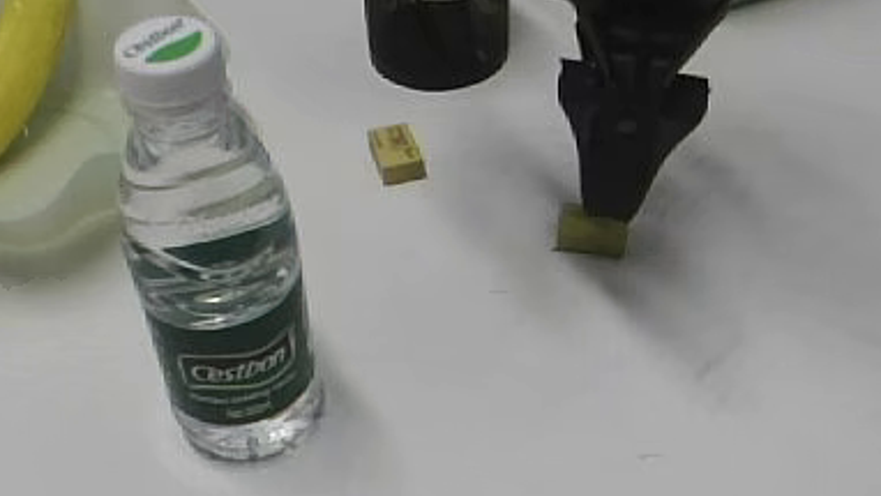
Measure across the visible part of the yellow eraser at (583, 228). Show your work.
Physical size ≈ 3.1 cm
Edges: (558, 225), (626, 235)
Size in the image = √((626 - 558)² + (235 - 225)²) = 69 px
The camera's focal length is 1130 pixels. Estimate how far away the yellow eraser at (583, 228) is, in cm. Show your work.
Depth = focal length · physical size / size in the image = 1130 · 3.1 / 69 = 50.8 cm
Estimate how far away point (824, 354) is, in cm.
46.5
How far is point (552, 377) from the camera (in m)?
0.463
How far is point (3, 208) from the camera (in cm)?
55.5
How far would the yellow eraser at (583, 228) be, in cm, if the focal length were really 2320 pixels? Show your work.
Depth = focal length · physical size / size in the image = 2320 · 3.1 / 69 = 104.2 cm
